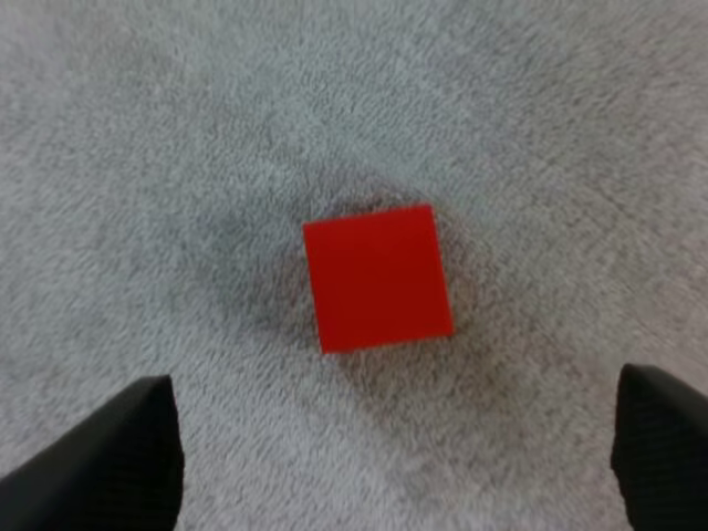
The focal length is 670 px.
| the small red cube measured width | 1.5 inches |
